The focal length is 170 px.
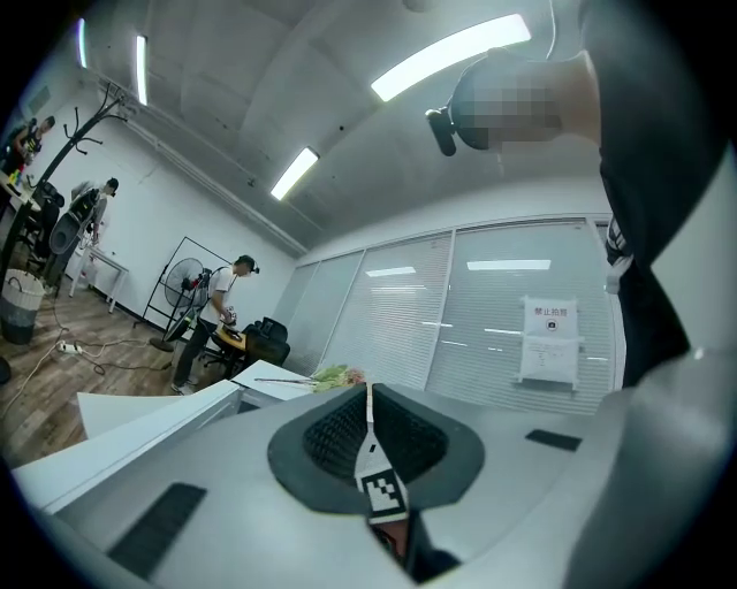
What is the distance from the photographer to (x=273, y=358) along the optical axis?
5.644 ft

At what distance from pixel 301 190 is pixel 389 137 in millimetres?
2537

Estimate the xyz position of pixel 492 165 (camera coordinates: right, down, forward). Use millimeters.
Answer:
(1587, -1681, 1645)

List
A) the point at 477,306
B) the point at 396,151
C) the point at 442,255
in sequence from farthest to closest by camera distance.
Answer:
the point at 396,151, the point at 442,255, the point at 477,306

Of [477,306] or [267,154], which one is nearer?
[477,306]

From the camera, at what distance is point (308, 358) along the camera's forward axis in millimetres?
2277

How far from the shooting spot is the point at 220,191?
2.672 m

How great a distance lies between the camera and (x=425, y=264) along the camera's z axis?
1.695m

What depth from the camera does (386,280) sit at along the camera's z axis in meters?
1.963

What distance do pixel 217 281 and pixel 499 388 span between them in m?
2.944

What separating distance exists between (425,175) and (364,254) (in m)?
1.688

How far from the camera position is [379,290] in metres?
1.959

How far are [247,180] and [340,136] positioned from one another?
2.688 meters

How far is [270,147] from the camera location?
8.989ft

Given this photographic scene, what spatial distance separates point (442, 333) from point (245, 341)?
2189 millimetres

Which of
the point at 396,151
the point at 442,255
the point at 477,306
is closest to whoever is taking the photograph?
the point at 477,306

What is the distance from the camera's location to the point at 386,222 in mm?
2503

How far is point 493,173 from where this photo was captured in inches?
62.36

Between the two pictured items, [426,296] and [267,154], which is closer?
[426,296]

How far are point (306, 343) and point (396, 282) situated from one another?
1.611 metres

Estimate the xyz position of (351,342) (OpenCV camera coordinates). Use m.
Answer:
(-0.191, 0.525, 1.881)

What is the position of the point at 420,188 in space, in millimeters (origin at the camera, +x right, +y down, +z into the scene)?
(792, -1641, 2354)

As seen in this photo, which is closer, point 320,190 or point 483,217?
point 483,217
